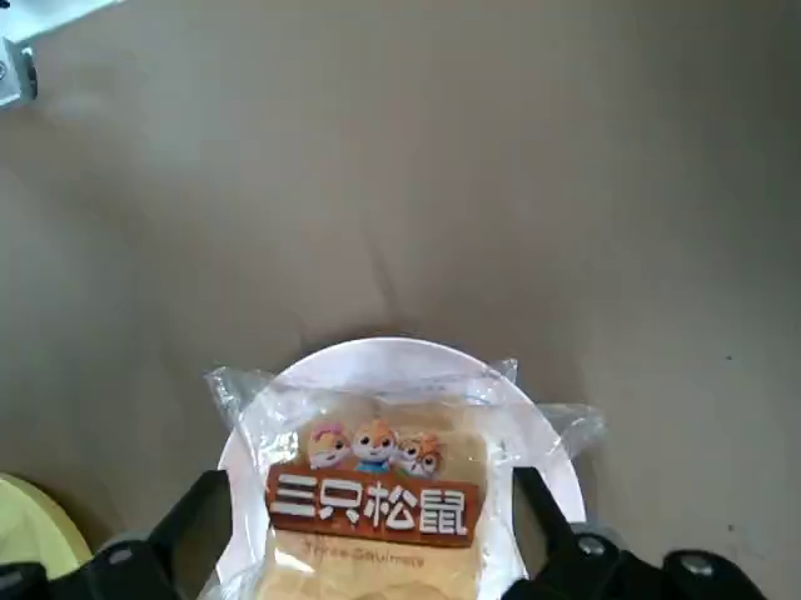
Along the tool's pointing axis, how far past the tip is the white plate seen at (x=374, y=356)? 0.096 metres.
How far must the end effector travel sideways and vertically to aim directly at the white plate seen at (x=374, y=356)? 0.006 metres to the left, 0.016 metres up.
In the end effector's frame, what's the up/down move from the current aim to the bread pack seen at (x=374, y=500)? 0.013 metres down.
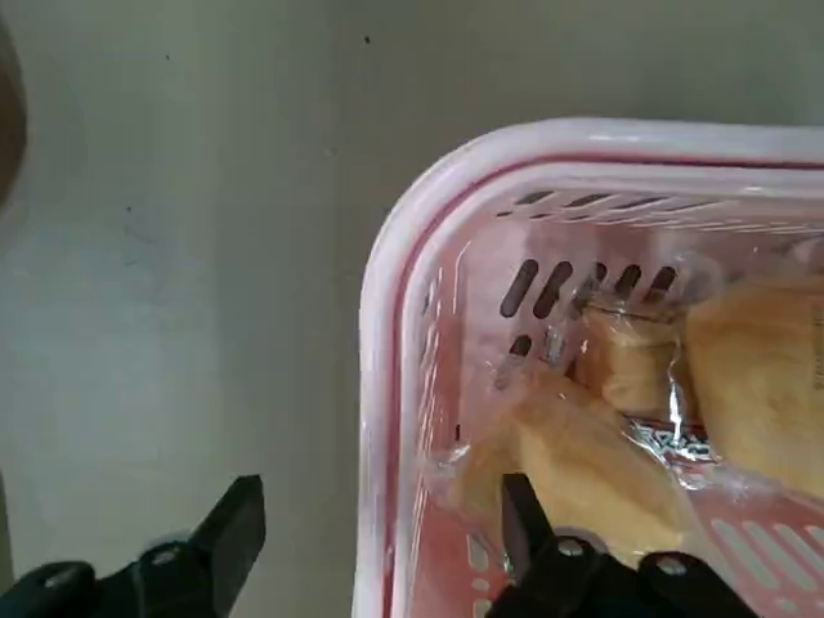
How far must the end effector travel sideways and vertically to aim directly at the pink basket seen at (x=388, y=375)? 0.003 metres to the right, 0.043 metres up.
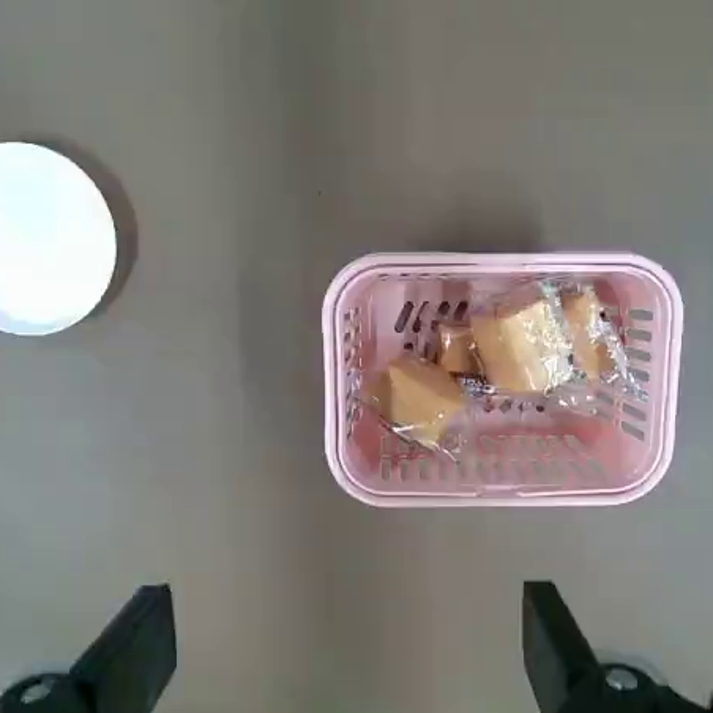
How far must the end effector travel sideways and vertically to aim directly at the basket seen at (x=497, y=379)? 0.107 metres to the right, 0.003 metres up.
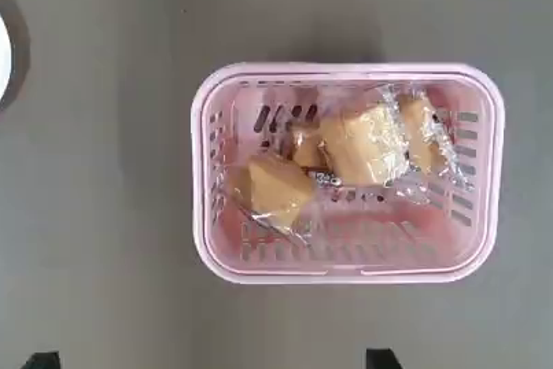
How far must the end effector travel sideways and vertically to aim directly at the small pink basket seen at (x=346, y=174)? 0.109 metres to the right, 0.003 metres up.
